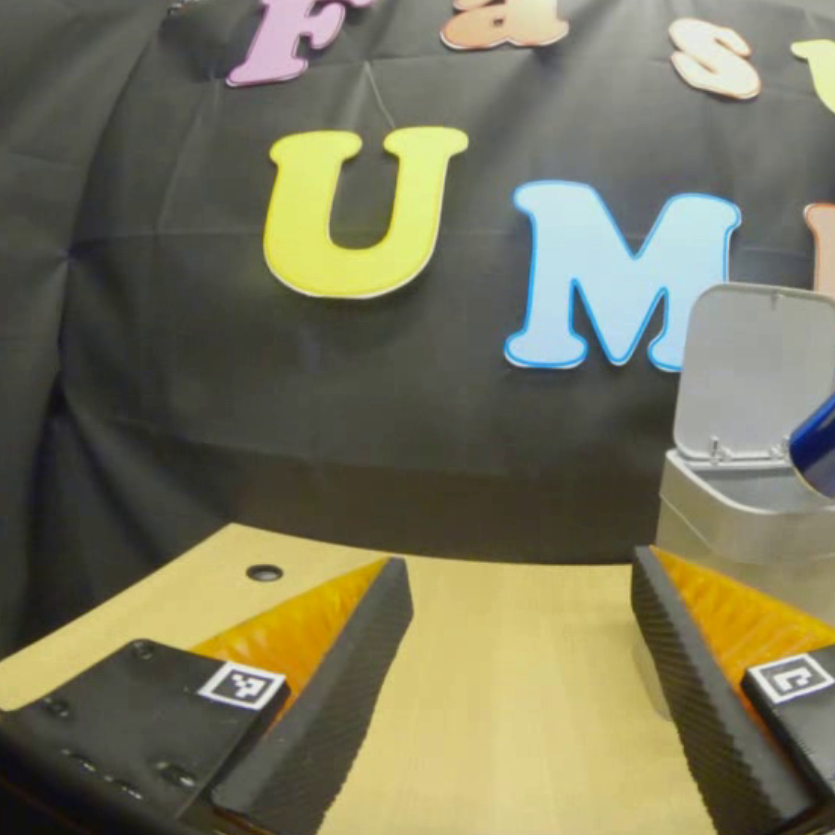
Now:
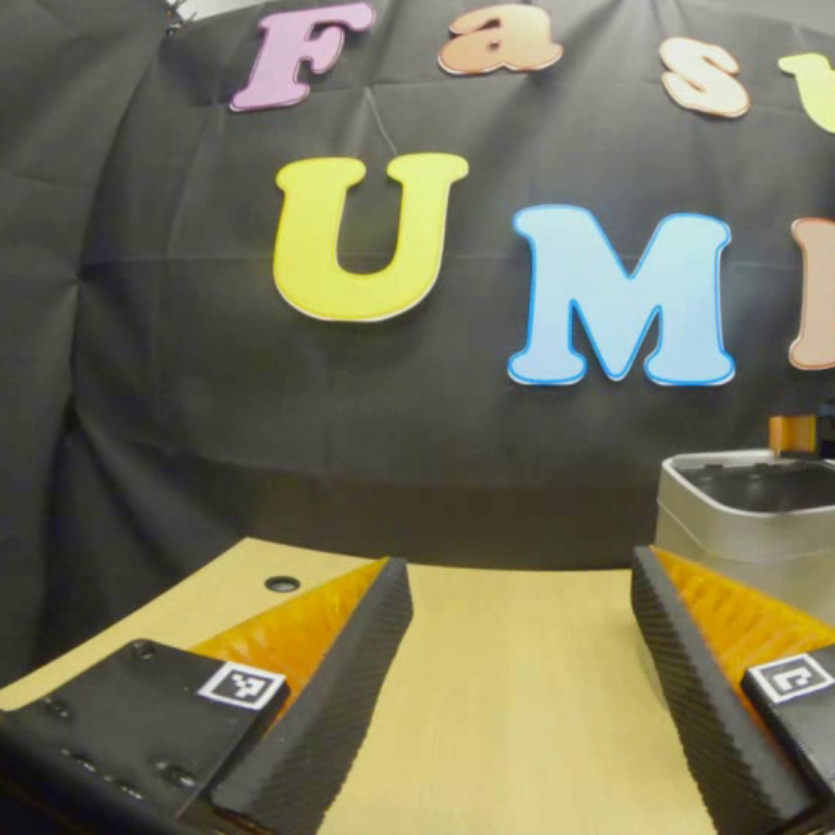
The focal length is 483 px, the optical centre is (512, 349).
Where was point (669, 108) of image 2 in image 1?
[679, 87]
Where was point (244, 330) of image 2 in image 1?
[233, 308]
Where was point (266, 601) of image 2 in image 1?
[259, 596]
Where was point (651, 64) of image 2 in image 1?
[660, 43]
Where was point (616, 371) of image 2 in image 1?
[618, 355]
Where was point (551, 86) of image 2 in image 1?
[556, 63]
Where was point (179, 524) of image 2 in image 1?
[163, 508]
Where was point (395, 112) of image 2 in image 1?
[394, 86]
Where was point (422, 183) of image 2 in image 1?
[420, 157]
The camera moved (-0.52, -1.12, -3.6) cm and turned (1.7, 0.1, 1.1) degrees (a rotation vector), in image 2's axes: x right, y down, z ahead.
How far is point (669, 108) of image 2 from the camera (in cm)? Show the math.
In image 1: (679, 87)
Lens distortion: too large to triangulate
Depth by eye ≈ 82.7 cm
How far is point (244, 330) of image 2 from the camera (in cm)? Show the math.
In image 1: (233, 308)
Lens distortion: too large to triangulate
Depth by eye ≈ 77.7 cm
